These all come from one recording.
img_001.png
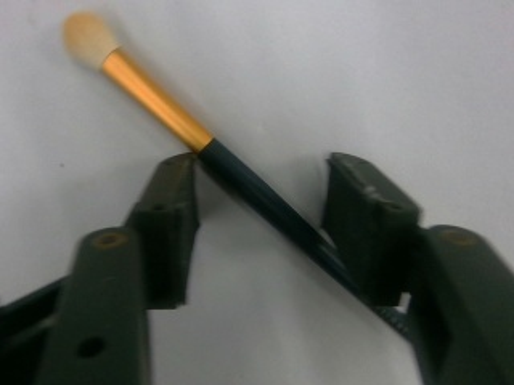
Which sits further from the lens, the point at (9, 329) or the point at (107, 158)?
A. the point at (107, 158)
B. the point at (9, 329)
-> A
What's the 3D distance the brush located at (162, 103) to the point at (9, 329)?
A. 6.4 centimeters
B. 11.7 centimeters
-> A
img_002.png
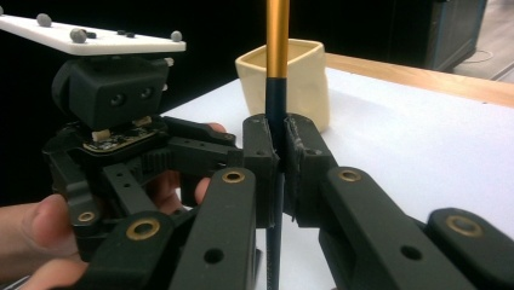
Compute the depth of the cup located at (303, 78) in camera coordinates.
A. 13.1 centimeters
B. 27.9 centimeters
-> B
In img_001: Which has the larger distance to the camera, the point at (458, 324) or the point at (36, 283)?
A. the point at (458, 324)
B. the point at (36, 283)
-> B
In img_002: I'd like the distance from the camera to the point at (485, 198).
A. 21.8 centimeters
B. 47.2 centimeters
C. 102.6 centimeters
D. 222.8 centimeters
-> A
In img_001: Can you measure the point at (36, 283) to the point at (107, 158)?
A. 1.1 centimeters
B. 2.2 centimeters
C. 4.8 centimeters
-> C
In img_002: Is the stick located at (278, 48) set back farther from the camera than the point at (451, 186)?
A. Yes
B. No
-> B
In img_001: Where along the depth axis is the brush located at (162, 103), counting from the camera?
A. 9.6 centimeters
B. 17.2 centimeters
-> A
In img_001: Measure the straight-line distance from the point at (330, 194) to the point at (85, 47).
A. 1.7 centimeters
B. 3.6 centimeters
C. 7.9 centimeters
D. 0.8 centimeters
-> C
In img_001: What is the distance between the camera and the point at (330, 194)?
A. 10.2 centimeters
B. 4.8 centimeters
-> A
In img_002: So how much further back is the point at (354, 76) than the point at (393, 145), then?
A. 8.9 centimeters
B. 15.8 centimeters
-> B
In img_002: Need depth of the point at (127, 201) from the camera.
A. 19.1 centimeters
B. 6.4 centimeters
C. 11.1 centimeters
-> C
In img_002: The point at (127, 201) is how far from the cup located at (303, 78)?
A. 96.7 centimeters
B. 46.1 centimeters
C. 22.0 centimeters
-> C
